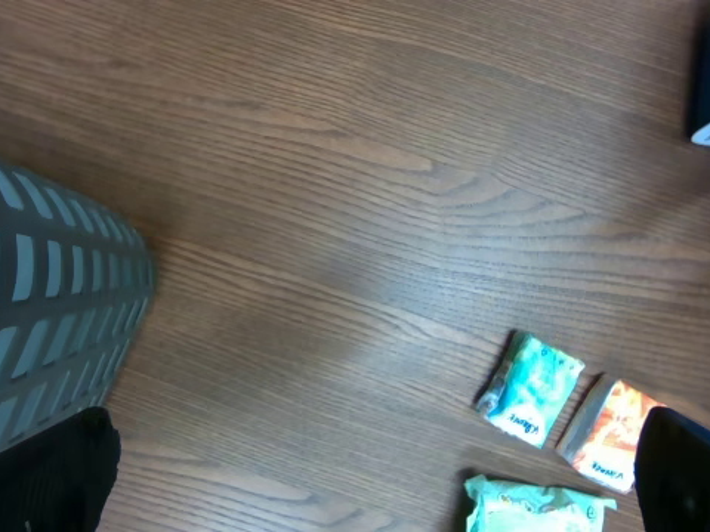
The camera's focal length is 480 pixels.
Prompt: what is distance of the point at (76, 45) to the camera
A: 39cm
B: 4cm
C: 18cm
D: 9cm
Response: A

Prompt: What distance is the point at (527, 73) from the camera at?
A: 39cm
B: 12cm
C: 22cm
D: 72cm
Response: A

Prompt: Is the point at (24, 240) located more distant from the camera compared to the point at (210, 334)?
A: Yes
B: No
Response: B

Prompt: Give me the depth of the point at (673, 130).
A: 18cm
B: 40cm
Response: B

